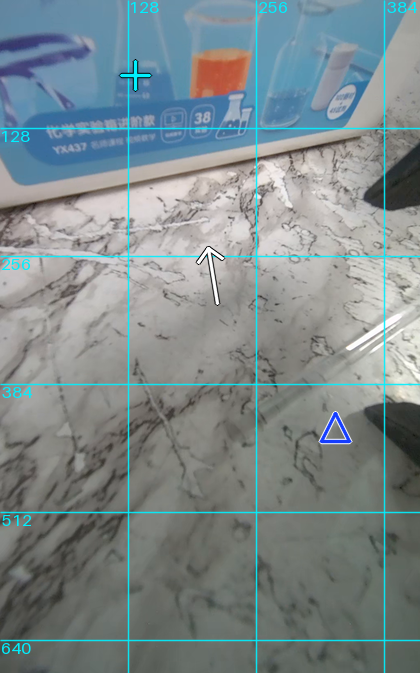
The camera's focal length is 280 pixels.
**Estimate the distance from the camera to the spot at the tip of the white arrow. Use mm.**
126 mm

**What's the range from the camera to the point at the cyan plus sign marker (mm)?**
93 mm

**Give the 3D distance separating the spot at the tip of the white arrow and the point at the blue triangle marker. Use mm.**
88 mm

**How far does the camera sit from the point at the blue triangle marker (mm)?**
94 mm

